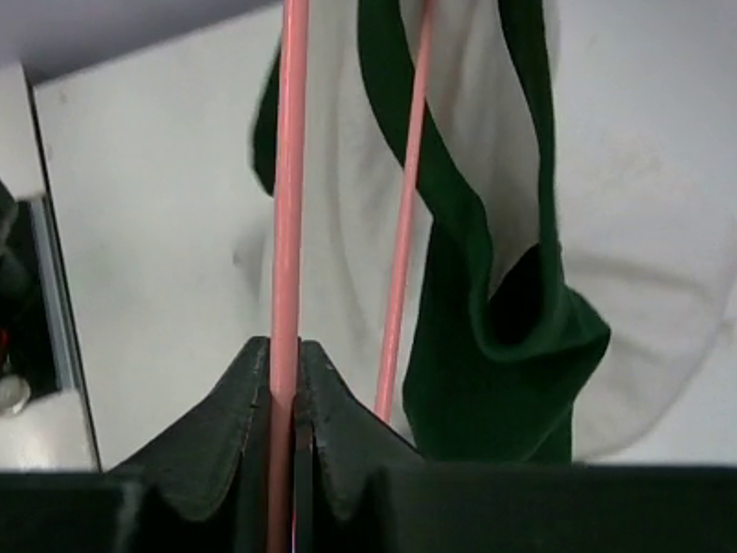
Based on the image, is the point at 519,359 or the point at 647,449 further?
the point at 647,449

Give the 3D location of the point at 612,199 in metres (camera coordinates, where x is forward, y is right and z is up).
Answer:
(0.590, 0.189, 0.061)

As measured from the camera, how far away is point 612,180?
59.9cm

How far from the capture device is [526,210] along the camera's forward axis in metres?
0.264

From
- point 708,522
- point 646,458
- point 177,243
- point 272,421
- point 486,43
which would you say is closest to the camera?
point 708,522

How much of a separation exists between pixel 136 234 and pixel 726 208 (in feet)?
1.532

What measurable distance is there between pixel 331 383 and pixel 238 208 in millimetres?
506

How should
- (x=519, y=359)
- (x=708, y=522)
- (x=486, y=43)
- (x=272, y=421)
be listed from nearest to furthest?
(x=708, y=522) < (x=272, y=421) < (x=486, y=43) < (x=519, y=359)

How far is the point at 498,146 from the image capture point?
0.262 meters

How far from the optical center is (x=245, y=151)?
63.6 cm

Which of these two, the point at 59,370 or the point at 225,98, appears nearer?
the point at 59,370

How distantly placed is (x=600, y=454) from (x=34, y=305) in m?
0.431

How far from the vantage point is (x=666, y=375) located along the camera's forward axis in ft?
1.676

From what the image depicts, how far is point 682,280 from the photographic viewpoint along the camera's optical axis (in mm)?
550

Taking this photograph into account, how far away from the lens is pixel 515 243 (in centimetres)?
27.2

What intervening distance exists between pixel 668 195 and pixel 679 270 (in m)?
0.069

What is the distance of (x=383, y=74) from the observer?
24.9 centimetres

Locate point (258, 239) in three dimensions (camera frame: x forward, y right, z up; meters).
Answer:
(0.586, -0.091, 0.030)

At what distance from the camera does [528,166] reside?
10.17 inches

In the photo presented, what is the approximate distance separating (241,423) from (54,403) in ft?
1.576

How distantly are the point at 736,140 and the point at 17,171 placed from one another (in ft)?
2.025

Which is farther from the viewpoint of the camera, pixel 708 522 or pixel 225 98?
pixel 225 98

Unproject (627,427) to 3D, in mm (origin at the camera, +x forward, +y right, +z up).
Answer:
(493, 166, -97)
